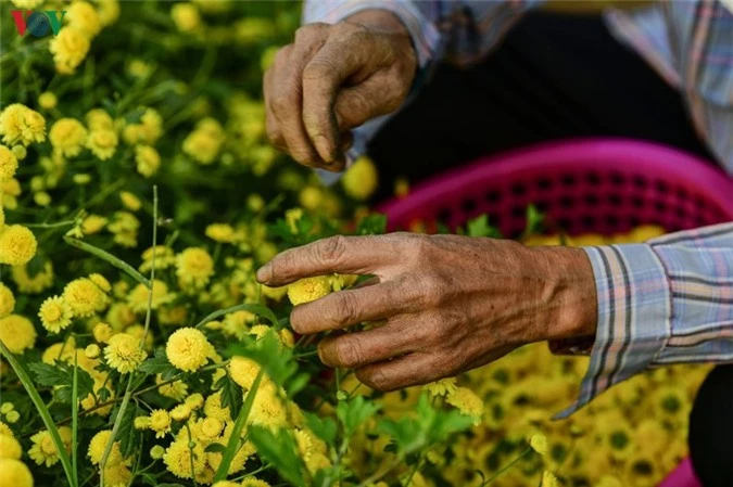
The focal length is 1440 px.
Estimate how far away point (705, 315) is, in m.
0.875
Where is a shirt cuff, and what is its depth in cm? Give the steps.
Location: (624, 316)
Endpoints: (581, 407), (642, 244)
Apparent size = sqrt((642 - 581)^2 + (407 - 244)^2) = 174 px
Real size: about 10.5 cm
Distance from the camera = focal length * real size / apparent size = 1440 * 10.5 / 174 = 86.9 cm
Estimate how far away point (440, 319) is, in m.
0.796
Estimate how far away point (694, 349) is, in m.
0.891
